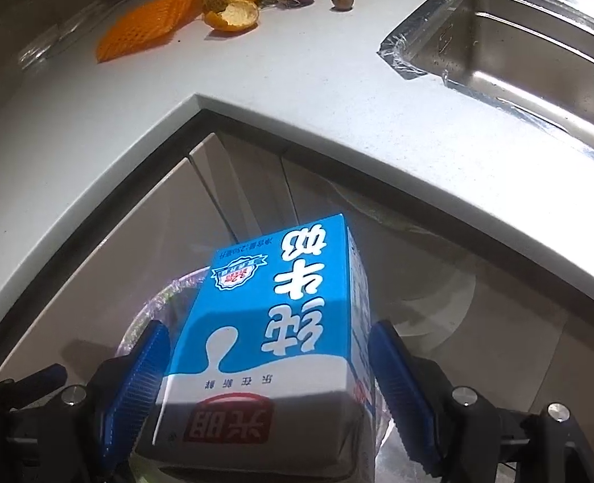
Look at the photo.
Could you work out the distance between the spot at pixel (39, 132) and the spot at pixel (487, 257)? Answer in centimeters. approx 44.9 centimeters
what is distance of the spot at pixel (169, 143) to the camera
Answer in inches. 11.1 inches.
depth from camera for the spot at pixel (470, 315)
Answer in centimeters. It's roughly 27.4 centimeters from the lens.
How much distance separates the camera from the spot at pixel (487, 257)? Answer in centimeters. Its depth is about 20.6 centimeters.
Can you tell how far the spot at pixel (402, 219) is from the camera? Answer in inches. About 9.5 inches.
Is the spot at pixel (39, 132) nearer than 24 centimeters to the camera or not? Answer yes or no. no
